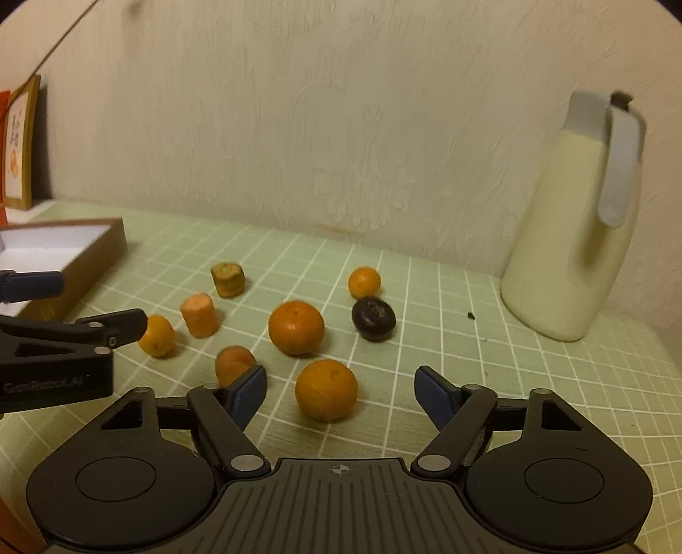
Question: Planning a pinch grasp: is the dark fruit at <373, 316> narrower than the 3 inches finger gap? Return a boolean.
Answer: true

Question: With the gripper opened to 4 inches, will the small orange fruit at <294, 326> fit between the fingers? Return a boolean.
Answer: true

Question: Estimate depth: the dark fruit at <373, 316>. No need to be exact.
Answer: Roughly 11 inches from the viewpoint.

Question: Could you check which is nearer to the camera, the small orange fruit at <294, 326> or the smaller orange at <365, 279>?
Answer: Looks like the small orange fruit.

